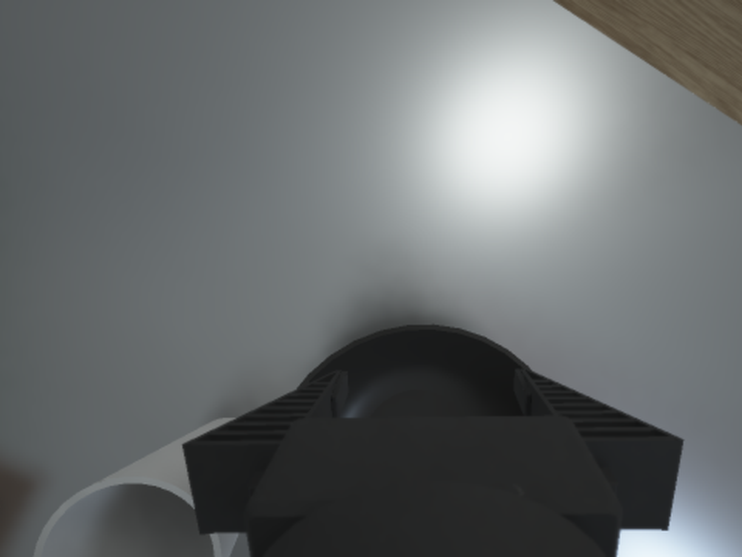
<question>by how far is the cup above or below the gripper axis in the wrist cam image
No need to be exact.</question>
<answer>Down 10 cm</answer>
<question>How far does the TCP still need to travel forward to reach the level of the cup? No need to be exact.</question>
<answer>3 cm</answer>
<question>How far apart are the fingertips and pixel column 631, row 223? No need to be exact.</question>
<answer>23 cm</answer>
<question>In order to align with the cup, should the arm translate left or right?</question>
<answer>Left</answer>
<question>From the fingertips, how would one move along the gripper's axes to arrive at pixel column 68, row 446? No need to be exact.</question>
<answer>Left 24 cm; down 10 cm; forward 8 cm</answer>
